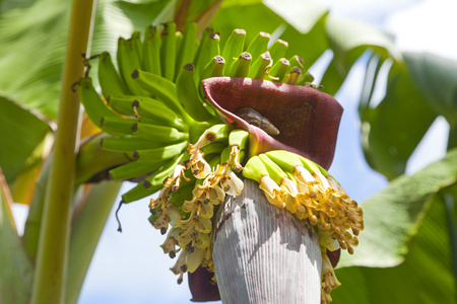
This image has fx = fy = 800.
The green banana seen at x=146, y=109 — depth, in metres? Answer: The depth is 0.90 m.
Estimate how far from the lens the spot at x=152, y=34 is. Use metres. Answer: Its depth is about 1.02 m.
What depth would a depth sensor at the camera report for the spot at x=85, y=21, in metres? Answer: 1.08 m from the camera.
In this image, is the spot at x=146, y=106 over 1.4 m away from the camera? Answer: No
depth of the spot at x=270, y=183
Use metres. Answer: About 0.77 m from the camera.
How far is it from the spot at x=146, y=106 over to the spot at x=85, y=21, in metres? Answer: Just about 0.24 m.
